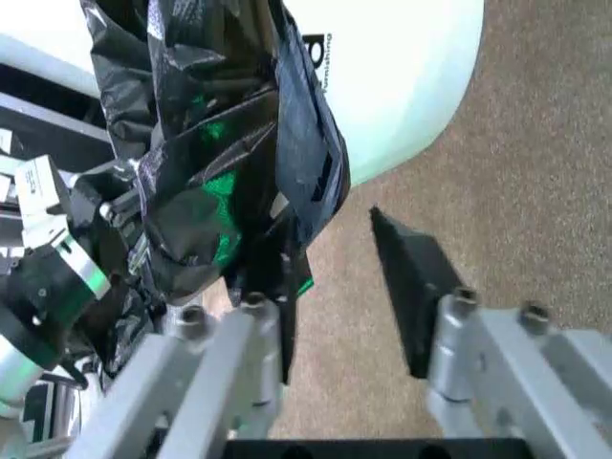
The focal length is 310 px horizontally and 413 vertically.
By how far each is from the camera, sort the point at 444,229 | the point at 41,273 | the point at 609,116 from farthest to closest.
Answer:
1. the point at 444,229
2. the point at 609,116
3. the point at 41,273

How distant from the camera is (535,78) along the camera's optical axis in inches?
14.81

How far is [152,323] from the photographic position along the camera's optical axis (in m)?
1.012

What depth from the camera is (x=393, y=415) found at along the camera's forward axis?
454 mm

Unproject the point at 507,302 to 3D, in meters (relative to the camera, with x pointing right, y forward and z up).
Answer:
(0.249, 0.373, -0.065)

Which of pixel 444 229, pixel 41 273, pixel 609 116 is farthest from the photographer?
pixel 444 229

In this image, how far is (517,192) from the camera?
1.240 feet

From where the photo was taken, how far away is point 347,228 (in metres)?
0.558

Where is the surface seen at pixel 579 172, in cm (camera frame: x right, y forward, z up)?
(30.7, 33.8, 4.8)

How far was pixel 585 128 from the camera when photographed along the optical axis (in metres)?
0.339

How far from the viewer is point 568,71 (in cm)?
35.5

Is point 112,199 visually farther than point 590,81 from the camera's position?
No

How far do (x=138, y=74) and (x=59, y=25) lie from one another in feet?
1.733

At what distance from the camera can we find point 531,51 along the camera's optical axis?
15.05 inches

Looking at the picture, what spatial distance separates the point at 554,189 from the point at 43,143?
1302mm

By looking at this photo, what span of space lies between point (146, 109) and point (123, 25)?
0.182 feet

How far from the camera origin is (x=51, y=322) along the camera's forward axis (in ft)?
0.718

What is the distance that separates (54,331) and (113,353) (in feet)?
3.085

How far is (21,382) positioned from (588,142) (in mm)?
547

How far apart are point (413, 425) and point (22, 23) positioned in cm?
91.1

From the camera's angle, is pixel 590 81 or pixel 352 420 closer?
pixel 590 81

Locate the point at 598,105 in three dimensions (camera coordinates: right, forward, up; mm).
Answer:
(323, 334, 102)
